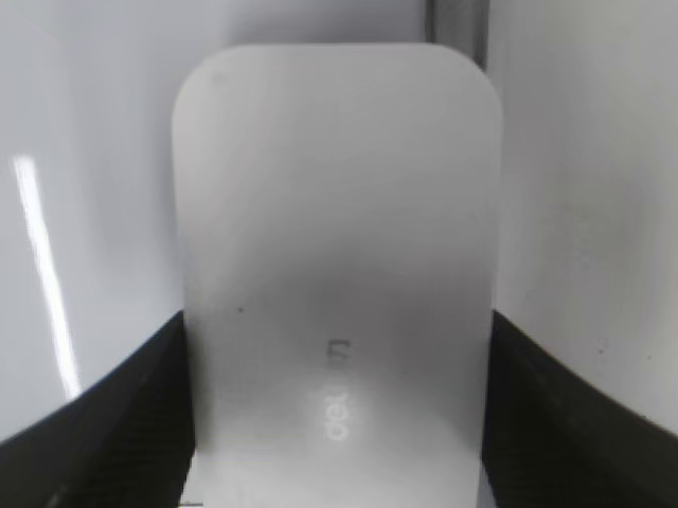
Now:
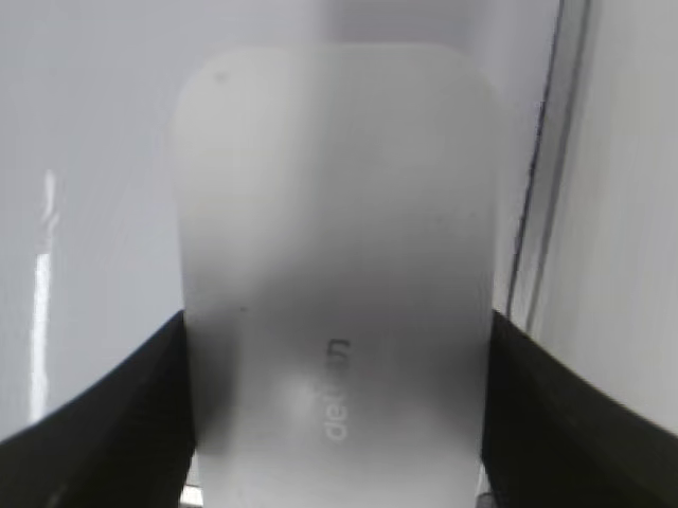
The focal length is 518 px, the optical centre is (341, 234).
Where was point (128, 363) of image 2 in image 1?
on the gripper
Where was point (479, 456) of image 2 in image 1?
on the gripper
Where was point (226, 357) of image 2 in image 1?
moved
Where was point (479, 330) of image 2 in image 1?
on the gripper
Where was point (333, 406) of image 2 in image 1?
moved
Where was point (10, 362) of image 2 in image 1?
out of view
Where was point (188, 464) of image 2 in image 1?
on the gripper
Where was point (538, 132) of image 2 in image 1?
out of view
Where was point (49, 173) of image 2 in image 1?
out of view
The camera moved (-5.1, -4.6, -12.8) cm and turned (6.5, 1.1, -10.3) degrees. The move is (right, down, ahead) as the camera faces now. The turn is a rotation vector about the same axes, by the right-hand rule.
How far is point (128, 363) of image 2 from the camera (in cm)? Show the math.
Match in image 1: it moves with the camera, so can't triangulate
Depth by eye: about 9.2 cm
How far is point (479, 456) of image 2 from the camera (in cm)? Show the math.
Match in image 1: it moves with the camera, so can't triangulate
Depth by eye: about 11.0 cm
